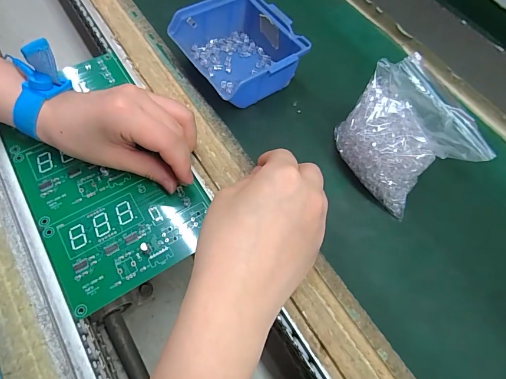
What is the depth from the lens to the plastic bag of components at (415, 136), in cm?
28.5
